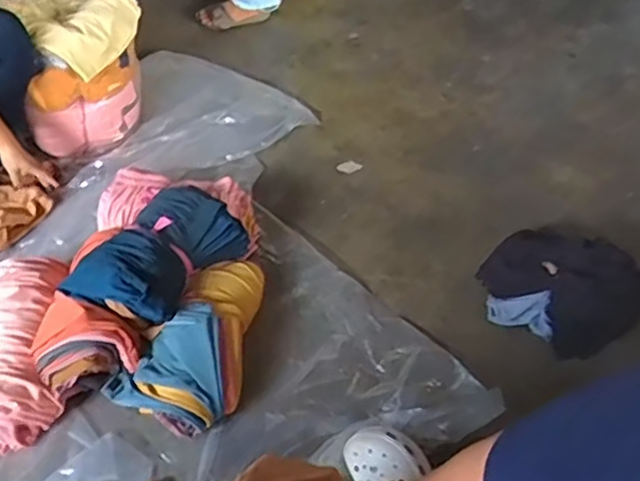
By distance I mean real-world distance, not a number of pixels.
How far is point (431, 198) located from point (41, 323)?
3.082ft

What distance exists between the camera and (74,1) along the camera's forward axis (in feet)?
5.226

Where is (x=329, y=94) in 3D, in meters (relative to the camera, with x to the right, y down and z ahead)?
(0.023, -0.374, 1.652)

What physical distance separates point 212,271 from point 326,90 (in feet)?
2.090

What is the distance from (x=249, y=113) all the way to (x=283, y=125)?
0.110 m

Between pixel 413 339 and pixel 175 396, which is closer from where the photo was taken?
pixel 175 396

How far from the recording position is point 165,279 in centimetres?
114.7

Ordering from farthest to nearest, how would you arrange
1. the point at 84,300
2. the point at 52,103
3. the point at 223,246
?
1. the point at 52,103
2. the point at 223,246
3. the point at 84,300

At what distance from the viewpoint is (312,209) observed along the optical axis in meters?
1.478

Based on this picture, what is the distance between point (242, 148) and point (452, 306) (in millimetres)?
701

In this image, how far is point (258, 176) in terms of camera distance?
1497mm

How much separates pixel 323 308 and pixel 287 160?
16.75 inches

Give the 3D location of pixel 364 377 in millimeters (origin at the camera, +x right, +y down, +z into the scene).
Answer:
(78, 244, 1167)

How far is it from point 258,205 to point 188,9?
1.148 metres

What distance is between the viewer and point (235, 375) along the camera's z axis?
114.9 cm

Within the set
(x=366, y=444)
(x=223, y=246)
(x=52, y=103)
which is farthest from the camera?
(x=52, y=103)

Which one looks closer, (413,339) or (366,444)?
(366,444)

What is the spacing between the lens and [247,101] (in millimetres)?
1691

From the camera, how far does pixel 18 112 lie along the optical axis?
1.459m

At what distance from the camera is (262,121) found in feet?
5.366

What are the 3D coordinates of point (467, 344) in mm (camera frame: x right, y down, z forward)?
(281, 198, 1255)

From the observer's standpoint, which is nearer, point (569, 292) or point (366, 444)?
point (366, 444)

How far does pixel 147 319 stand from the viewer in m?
1.134
